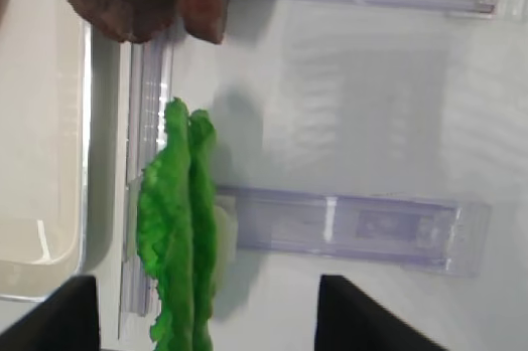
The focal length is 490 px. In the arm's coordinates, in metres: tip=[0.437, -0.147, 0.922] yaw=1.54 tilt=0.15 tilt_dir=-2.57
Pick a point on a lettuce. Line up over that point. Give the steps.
Lettuce: at (179, 253)
Going straight down, the gripper lands at: (218, 243)
Gap right in the picture ≈ -0.010 m
Gap up in the picture ≈ 0.006 m (measured parallel to the ground, though from here the point appears below the landing spot)
Picture right, in the arm's axes = (cos(yaw), sin(yaw)) = (cos(1.54), sin(1.54)) = (0.031, 1.000)
Picture up, in the arm's axes = (-sin(yaw), cos(yaw)) = (-1.000, 0.031)
Move = gap right * picture right + gap up * picture up = -0.010 * (0.031, 1.000) + 0.006 * (-1.000, 0.031) = (-0.006, -0.010) m
Target = tip + move = (0.437, -0.147) + (-0.006, -0.010) = (0.431, -0.157) m
Distance to move = sqrt((-0.006)^2 + (-0.010)^2) = 0.012 m
Lined up to begin with (within 0.02 m)? 0.012 < 0.02, so yes
